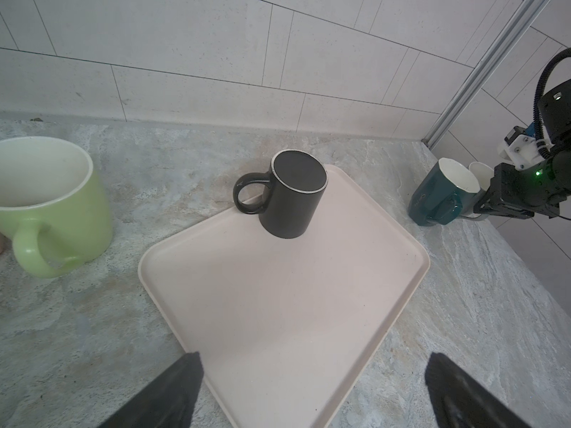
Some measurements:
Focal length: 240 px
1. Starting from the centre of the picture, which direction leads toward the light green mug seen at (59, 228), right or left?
left
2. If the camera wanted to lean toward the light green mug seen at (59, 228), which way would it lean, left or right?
left
